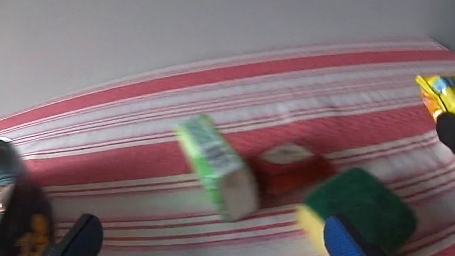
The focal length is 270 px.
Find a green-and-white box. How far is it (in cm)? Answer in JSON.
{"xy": [216, 164], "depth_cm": 14.6}
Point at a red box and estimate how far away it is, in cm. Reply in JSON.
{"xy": [290, 173], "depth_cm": 16.0}
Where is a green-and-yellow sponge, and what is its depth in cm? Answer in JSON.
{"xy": [360, 212], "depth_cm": 12.6}
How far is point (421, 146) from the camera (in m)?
0.186
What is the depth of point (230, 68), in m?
0.364
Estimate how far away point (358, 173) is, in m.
0.145
